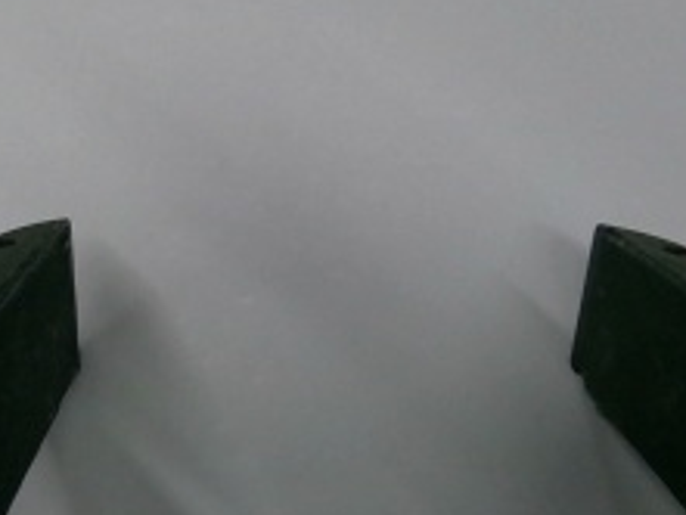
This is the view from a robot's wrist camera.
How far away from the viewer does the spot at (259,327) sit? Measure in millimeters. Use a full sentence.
In camera coordinates, the spot at (259,327) has a depth of 105 millimetres.
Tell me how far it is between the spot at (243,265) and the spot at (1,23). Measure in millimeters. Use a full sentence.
The estimated distance from the spot at (1,23) to the spot at (243,265) is 73 millimetres.
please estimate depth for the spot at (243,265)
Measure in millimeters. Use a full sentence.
The camera depth at the spot at (243,265) is 109 millimetres.
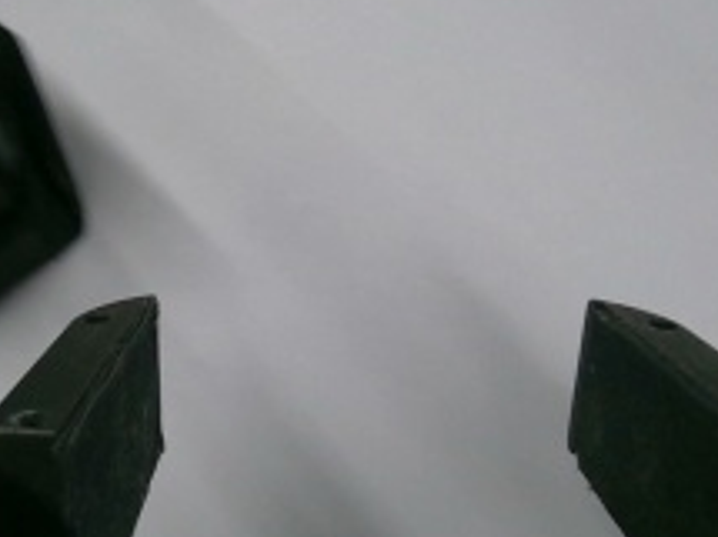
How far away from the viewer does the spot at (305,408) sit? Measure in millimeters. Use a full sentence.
In camera coordinates, the spot at (305,408) has a depth of 160 millimetres.
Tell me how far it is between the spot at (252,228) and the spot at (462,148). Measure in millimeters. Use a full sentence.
The estimated distance from the spot at (462,148) to the spot at (252,228) is 60 millimetres.
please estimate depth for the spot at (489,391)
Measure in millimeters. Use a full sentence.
The camera depth at the spot at (489,391) is 165 millimetres.
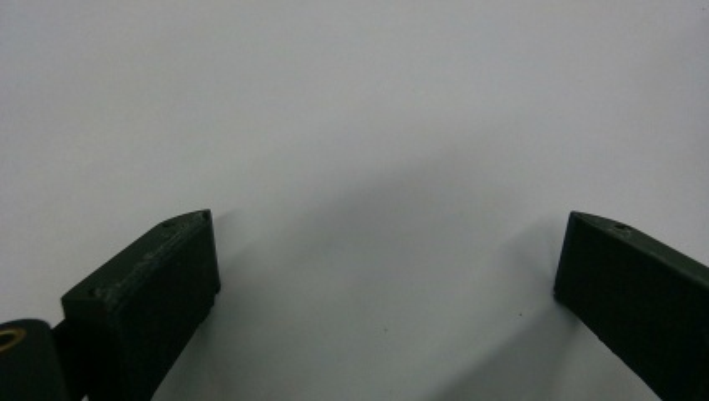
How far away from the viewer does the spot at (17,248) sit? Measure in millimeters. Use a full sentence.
In camera coordinates, the spot at (17,248) has a depth of 107 millimetres.
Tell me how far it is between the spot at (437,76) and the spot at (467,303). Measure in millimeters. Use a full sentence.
The estimated distance from the spot at (467,303) to the spot at (437,76) is 84 millimetres.
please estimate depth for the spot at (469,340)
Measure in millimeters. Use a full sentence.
The camera depth at the spot at (469,340) is 93 millimetres.
